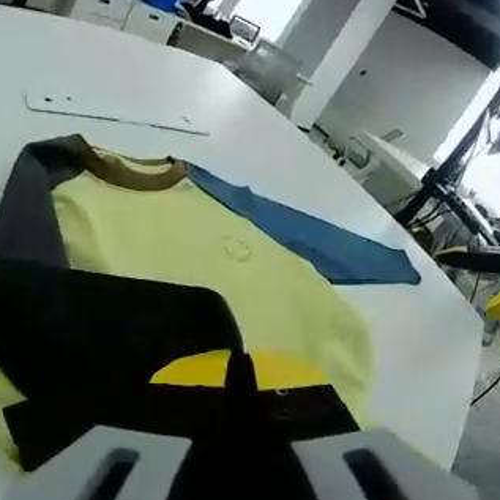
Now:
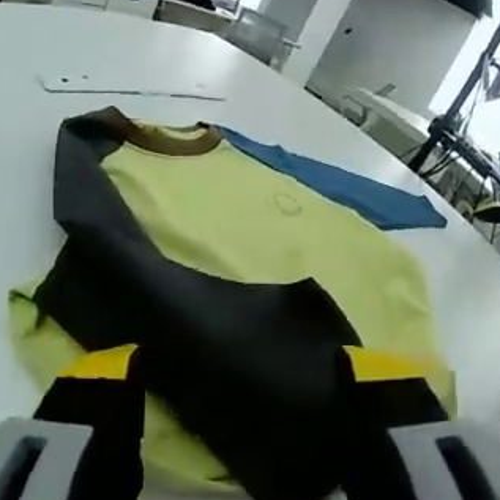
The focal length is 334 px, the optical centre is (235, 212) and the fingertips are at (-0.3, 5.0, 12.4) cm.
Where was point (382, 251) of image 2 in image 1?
[327, 307]
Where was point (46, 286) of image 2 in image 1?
out of view
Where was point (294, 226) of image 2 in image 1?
[237, 273]
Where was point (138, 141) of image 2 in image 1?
[97, 170]
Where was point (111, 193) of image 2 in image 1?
[50, 223]
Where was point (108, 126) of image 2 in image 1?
[69, 154]
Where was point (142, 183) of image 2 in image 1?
[87, 216]
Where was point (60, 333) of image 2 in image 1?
out of view
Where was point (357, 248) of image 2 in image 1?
[300, 302]
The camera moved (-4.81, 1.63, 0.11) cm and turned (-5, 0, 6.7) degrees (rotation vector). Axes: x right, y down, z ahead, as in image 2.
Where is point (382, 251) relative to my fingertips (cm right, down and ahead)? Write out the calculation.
Match in image 1: (327, 307)
Lens distortion: too large to triangulate
Depth by eye: about 31.1 cm
Right of the camera: about 14.7 cm
Down from the camera: about 4.0 cm
From the fingertips = (right, down, depth) - fingertips = (14.7, 4.0, 31.1) - (-0.3, 5.0, 12.4) = (15.0, -1.0, 18.7) cm
Between the fingers? no
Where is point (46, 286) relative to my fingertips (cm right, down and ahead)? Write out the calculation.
Match in image 1: out of view, so can't triangulate
Depth by eye: about 13.8 cm
Right of the camera: about -9.0 cm
Down from the camera: about 3.5 cm
From the fingertips = (right, down, depth) - fingertips = (-9.0, 3.5, 13.8) - (-0.3, 5.0, 12.4) = (-8.7, -1.5, 1.4) cm
Between the fingers? no
